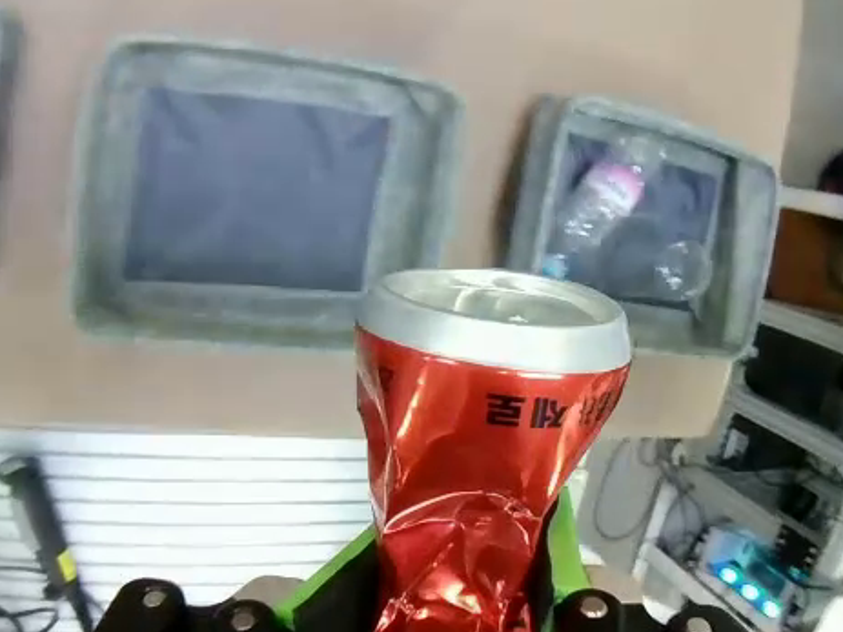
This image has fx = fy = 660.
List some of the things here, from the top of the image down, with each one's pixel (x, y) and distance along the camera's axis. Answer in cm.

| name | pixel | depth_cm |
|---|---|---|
| clear plastic bottle | [612, 188] | 57.8 |
| gray fabric bin | [224, 193] | 51.2 |
| gray fabric bin | [721, 197] | 68.3 |

